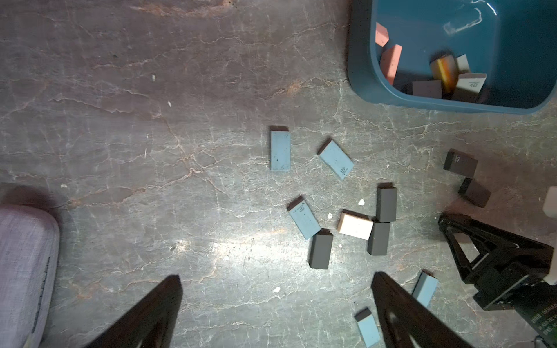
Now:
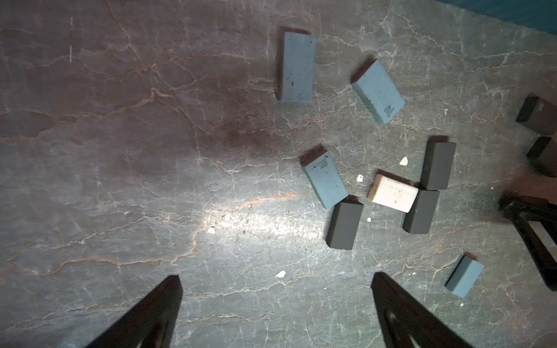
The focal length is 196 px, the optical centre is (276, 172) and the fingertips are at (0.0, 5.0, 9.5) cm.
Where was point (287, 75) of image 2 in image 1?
[274, 155]
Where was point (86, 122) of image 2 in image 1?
[151, 191]
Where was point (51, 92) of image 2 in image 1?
[133, 175]
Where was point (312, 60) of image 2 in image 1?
[289, 144]
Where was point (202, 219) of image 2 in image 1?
[220, 250]
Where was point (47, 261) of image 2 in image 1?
[119, 282]
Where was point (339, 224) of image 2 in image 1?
[316, 250]
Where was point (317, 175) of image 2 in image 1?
[297, 216]
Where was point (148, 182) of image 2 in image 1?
[186, 226]
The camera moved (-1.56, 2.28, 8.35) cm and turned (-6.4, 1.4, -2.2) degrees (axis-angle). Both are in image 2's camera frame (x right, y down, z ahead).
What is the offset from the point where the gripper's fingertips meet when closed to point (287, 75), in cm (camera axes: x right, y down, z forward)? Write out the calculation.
Match in image 1: (274, 155)
Lens distortion: small
Without the rotation = (274, 155) rotated by (6.4, -1.4, 2.2) degrees = (270, 132)
Shift in y = 132 - 75 = 57 px
Pixels from centre = 132 - 172 = -40 px
Depth = (focal length * move down - pixels from centre * move ahead) / shift = (196 * 2.28 - (-40) * 8.35) / 57 = (446.88 - (-334)) / 57 = 780.88 / 57 = 13.7 cm
Right of the camera: about 0.8 cm
Down from the camera: about -6.4 cm
From the fingertips = (right, down, depth) - fingertips = (0.8, -6.4, 13.7) - (0.0, 5.0, 9.5) = (0.8, -11.4, 4.2) cm
Would the fingertips close on that exact spot? no
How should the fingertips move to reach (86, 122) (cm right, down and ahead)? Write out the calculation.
Match in image 1: (151, 191)
Lens distortion: small
Without the rotation = (151, 191) rotated by (6.4, -1.4, 2.2) degrees = (144, 164)
Shift in x = 144 - 86 = 58 px
Pixels from centre = 144 - 276 = -132 px
Depth = (focal length * move right - pixels from centre * move ahead) / shift = (196 * (-1.56) - (-132) * 8.35) / 58 = (-305.76 - (-1102.2)) / 58 = 796.44 / 58 = 13.7 cm
Right of the camera: about -13.3 cm
Down from the camera: about -3.3 cm
From the fingertips = (right, down, depth) - fingertips = (-13.3, -3.3, 13.7) - (0.0, 5.0, 9.5) = (-13.3, -8.3, 4.2) cm
Would the fingertips close on that exact spot? no
